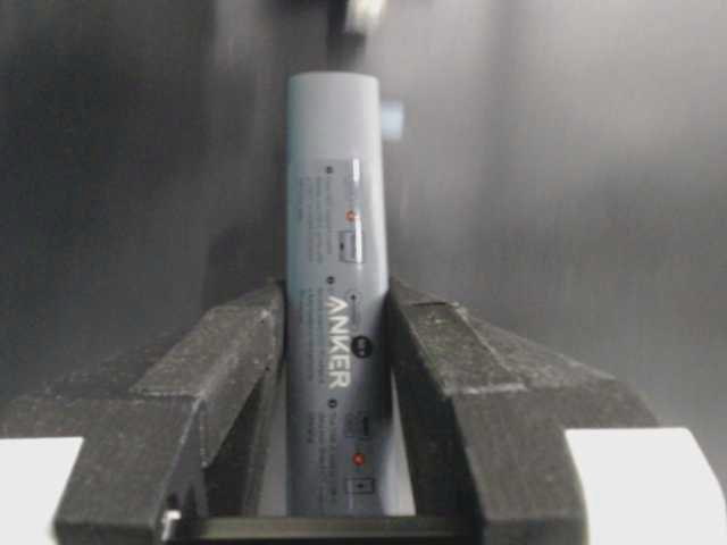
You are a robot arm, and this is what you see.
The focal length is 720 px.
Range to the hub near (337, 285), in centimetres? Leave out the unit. 12.1
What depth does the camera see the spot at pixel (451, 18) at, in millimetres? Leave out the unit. 186
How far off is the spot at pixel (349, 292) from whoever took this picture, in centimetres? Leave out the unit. 12.1
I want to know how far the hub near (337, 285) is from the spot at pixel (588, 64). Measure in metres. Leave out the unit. 0.109
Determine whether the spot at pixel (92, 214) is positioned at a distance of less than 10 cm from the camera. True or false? false
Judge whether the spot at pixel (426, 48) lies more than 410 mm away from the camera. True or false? false
